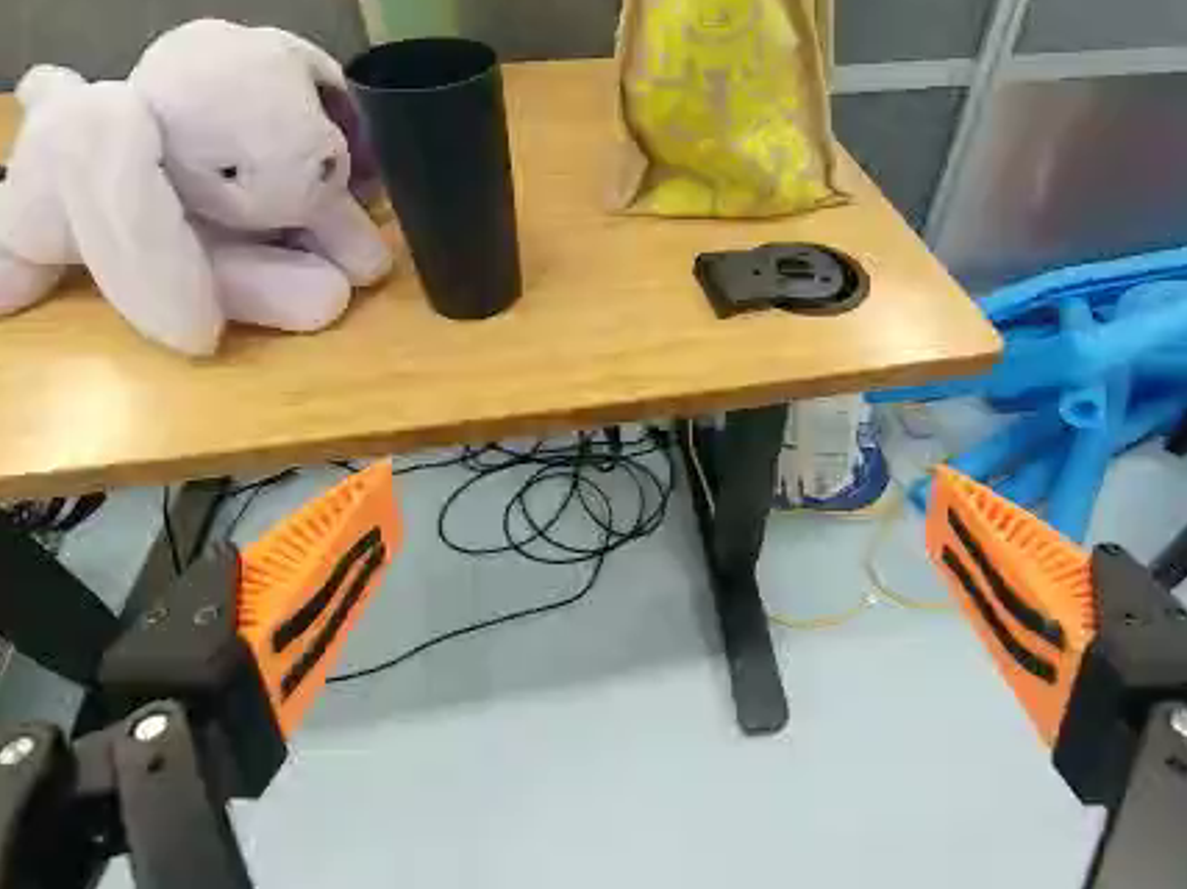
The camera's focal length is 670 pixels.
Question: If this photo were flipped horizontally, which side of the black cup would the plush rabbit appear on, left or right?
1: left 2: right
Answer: 2: right

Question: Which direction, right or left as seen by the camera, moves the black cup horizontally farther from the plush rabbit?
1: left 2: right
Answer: 2: right

